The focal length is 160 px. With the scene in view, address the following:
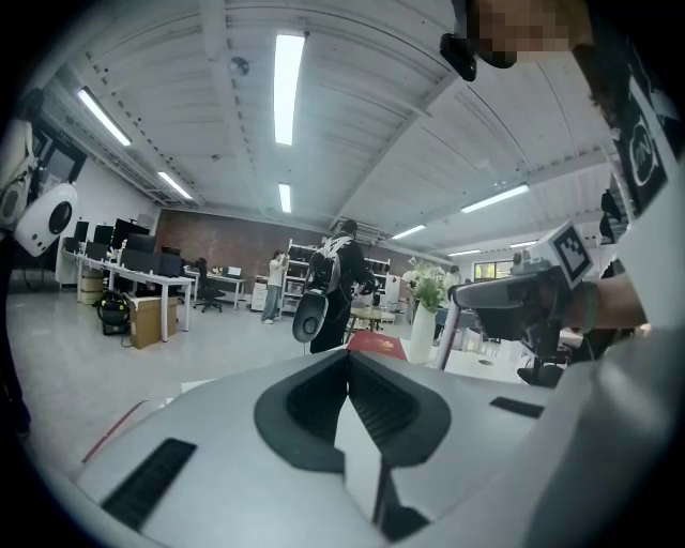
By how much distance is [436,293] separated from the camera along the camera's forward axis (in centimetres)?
44.8

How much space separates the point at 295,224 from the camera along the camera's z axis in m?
4.491

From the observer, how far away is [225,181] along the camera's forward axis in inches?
111.48

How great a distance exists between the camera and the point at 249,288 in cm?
408.3

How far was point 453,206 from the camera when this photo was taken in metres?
2.902

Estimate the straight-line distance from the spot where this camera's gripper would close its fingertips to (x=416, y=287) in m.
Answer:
0.462

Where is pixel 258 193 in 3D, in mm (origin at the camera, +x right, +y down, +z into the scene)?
(-1977, -1843, 3243)

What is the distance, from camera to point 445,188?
2.469 meters

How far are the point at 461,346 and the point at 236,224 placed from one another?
248.73 inches

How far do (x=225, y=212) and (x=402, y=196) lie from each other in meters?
4.691

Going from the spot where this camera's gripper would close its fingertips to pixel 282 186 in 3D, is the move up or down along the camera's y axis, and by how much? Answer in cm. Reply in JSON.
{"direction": "up", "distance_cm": 154.5}

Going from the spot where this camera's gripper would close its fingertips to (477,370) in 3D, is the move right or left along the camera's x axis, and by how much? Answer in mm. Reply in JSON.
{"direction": "right", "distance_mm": 433}

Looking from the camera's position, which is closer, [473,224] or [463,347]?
[463,347]

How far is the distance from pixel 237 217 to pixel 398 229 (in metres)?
4.709

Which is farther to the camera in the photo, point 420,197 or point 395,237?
point 395,237

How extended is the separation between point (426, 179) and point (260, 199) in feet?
11.958

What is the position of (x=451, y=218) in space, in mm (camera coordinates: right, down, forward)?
(2601, -1326, 3422)

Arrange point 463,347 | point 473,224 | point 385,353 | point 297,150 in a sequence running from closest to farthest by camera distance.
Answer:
1. point 385,353
2. point 297,150
3. point 463,347
4. point 473,224

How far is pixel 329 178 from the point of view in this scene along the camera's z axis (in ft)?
9.052

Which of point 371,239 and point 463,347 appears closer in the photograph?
point 463,347

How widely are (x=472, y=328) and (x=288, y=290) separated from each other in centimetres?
392.8

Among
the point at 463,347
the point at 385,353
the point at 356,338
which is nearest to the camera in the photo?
the point at 385,353

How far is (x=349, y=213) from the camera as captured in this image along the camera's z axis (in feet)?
13.449

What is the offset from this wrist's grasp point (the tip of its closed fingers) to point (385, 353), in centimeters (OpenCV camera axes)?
(11.0, 17.7, 31.5)

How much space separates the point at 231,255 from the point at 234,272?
0.510 m

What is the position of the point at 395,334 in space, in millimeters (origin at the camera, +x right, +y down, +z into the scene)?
(1187, 1433, 3538)

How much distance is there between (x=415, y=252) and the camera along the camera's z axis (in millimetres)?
4884
